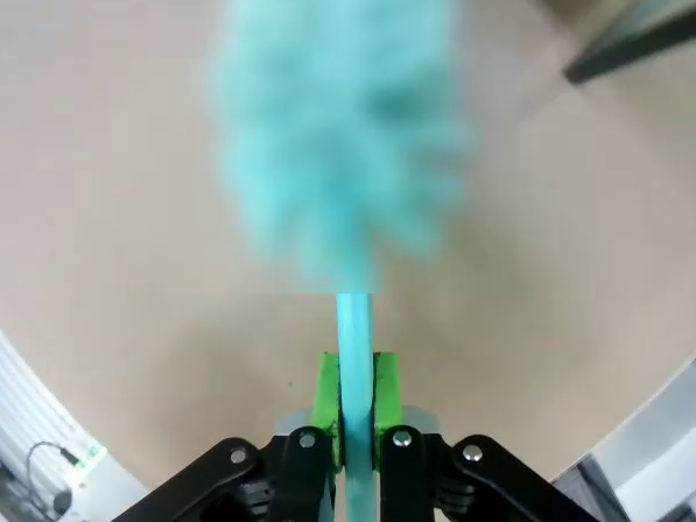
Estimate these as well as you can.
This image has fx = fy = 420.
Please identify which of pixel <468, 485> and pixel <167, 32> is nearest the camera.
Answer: Pixel <468, 485> is the nearer one.
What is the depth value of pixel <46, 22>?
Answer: 8.4 in.
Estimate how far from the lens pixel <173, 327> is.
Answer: Somewhere near 9.9 in.
